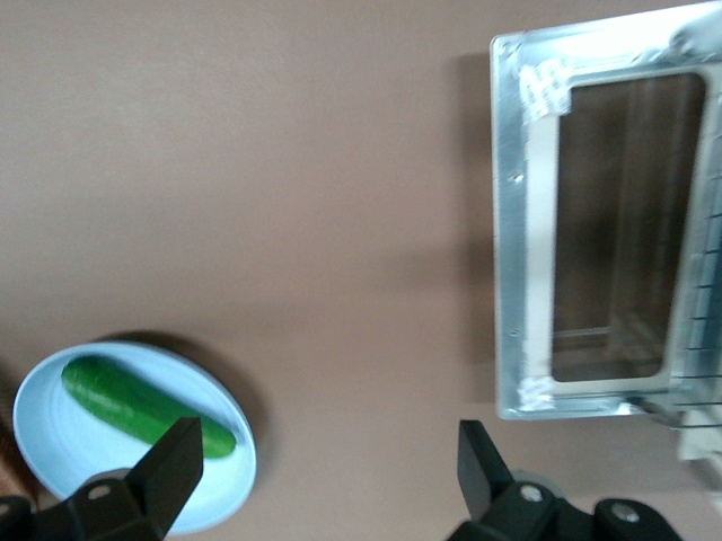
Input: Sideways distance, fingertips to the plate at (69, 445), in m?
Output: left: 0.287
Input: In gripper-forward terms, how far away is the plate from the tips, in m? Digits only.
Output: 0.254
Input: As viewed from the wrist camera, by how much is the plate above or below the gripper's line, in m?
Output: down: 0.155
